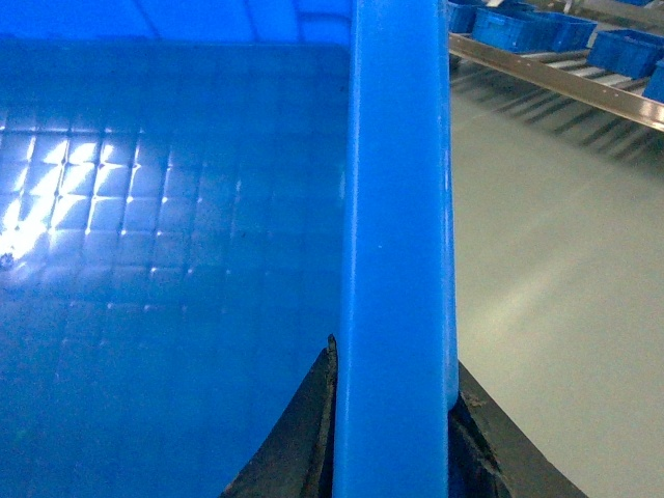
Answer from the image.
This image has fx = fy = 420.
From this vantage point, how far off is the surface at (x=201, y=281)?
22.8 centimetres.
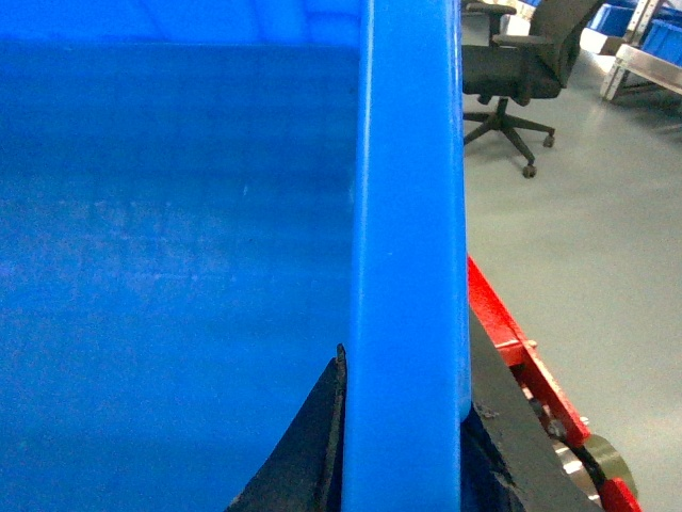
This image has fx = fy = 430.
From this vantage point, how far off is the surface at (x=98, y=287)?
22.6 centimetres.
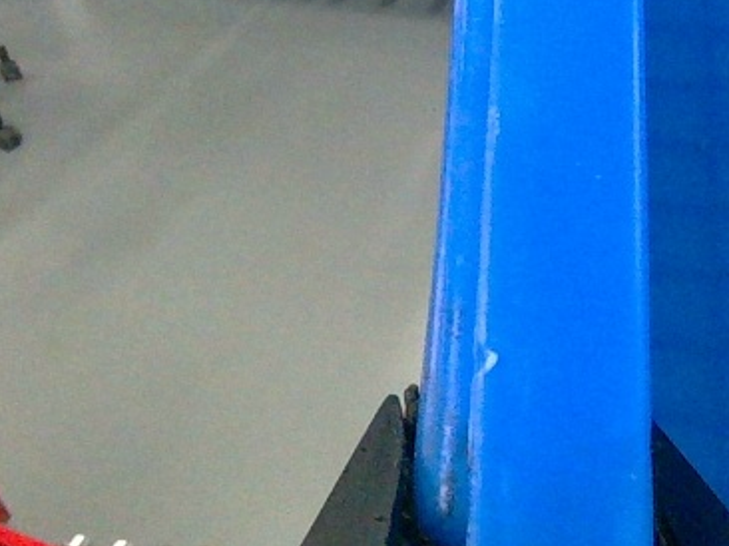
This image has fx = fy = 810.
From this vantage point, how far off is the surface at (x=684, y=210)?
24.0 centimetres.
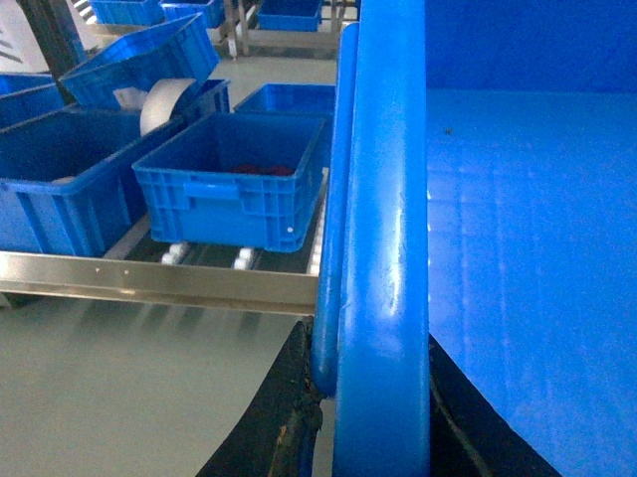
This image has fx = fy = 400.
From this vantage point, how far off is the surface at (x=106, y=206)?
74.7 centimetres.
